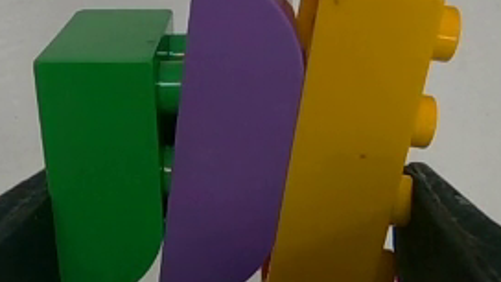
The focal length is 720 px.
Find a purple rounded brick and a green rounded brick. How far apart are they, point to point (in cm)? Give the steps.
Purple rounded brick: at (233, 133), depth ≈ 11.4 cm
Green rounded brick: at (102, 152), depth ≈ 11.6 cm
Gap in the image plane ≈ 2.1 cm
Depth gap = 11.6 - 11.4 = 0.2 cm
Total distance = sqrt(gap in the image plane^2 + depth gap^2) = sqrt(2.1^2 + 0.2^2) = 2.1 cm
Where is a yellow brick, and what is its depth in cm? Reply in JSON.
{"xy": [352, 133], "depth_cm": 11.4}
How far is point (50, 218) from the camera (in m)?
0.12
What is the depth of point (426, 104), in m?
0.12
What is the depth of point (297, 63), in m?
0.11
